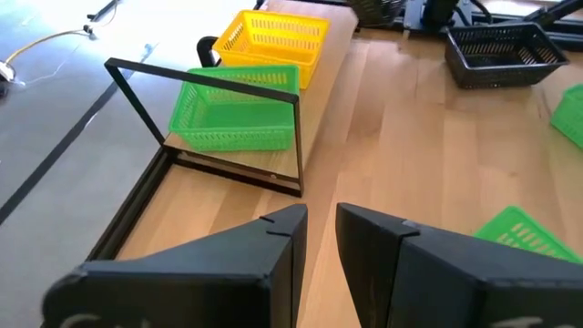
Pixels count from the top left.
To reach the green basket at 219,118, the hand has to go left.
